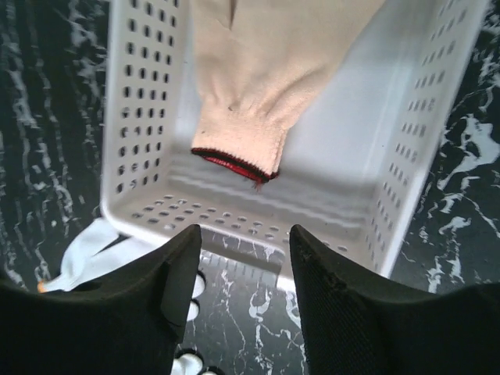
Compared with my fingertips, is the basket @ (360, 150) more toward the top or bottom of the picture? top
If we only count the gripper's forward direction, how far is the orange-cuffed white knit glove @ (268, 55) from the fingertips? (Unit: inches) 6.0
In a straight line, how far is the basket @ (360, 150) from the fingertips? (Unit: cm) 14.5
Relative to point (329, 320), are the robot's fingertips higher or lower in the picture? higher
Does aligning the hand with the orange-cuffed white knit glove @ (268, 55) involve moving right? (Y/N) Y
